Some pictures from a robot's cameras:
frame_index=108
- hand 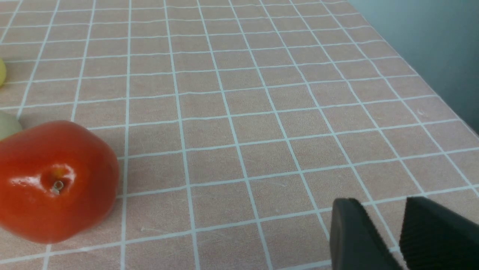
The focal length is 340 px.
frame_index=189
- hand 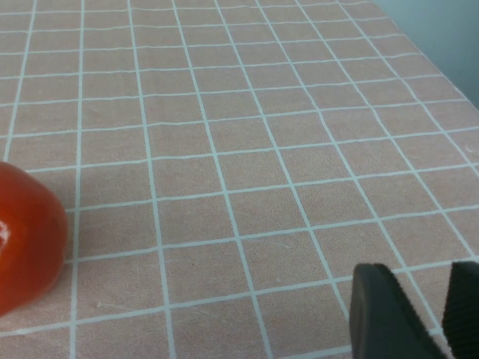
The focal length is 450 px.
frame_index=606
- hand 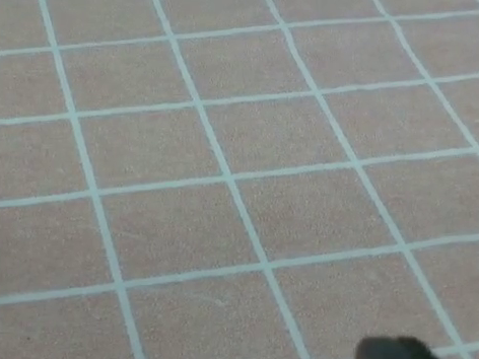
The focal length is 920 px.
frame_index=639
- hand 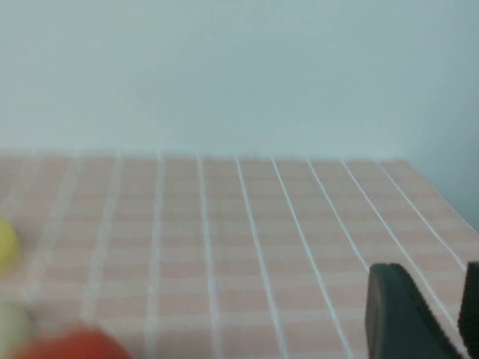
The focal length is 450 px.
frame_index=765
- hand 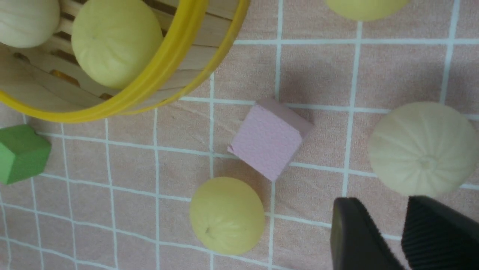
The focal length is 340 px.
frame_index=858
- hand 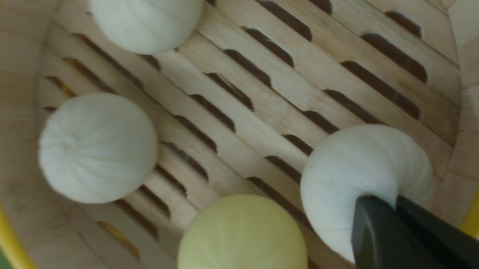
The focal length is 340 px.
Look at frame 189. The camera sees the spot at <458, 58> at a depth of 705 mm.
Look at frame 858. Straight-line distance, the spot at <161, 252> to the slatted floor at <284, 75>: 109 mm.
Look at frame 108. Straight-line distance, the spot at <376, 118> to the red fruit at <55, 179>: 272 mm.
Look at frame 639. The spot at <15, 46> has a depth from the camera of 507 mm.
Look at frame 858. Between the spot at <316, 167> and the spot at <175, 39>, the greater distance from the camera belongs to the spot at <175, 39>.
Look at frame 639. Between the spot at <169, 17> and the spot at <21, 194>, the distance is 247 mm.
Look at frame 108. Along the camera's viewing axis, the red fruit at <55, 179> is 181 mm out.
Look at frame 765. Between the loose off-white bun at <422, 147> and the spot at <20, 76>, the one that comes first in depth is the loose off-white bun at <422, 147>.
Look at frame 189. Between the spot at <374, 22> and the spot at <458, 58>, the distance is 305 mm.
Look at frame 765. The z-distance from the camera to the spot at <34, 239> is 349 mm.
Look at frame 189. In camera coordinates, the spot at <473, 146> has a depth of 341 mm.
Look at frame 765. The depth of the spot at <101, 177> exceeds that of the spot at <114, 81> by 95 mm.
